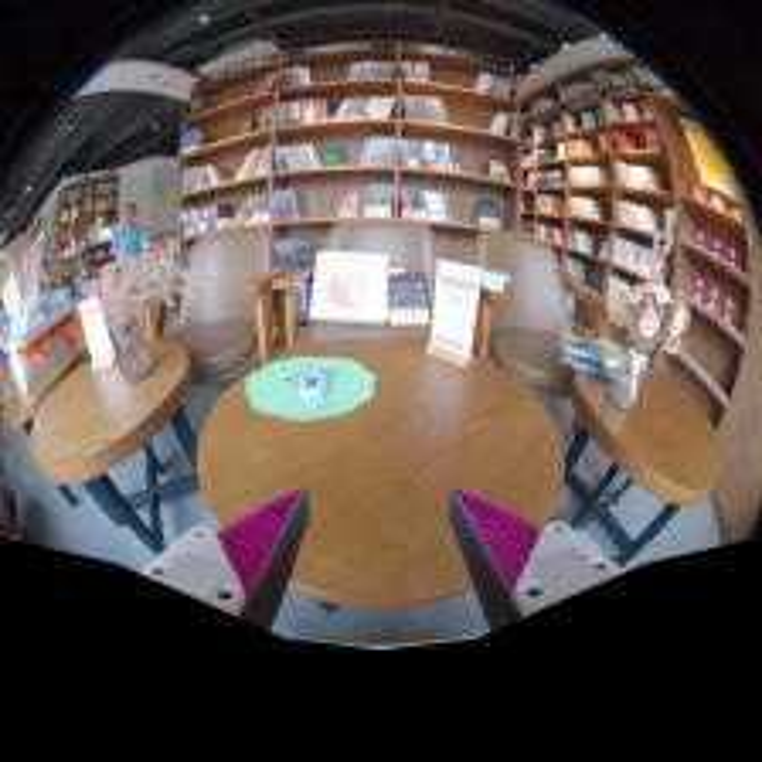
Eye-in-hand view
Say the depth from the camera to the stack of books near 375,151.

Approx. 157.3 centimetres

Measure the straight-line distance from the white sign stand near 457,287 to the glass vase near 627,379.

Approx. 43.8 centimetres

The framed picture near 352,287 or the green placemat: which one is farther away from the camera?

The framed picture

